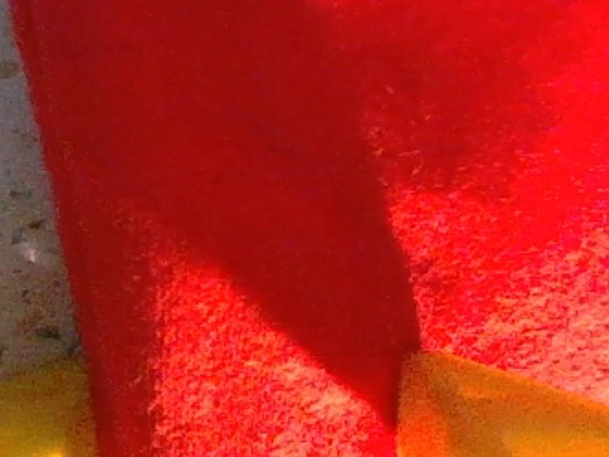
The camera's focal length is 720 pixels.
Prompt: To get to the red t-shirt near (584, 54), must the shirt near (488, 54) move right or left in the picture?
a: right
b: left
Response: a

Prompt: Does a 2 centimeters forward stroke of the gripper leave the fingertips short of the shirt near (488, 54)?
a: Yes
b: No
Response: b

